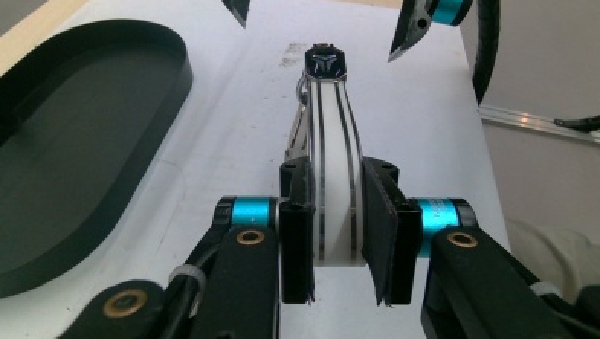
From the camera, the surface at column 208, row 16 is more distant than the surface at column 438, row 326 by 36 centimetres.
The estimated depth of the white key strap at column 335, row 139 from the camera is 9 centimetres.
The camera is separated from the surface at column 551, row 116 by 122 centimetres.
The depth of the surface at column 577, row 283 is 36 centimetres.
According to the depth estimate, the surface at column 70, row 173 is 28 centimetres from the camera.
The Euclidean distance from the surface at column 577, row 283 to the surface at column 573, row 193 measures 86 centimetres.
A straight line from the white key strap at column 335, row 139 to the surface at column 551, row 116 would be 148 centimetres long.
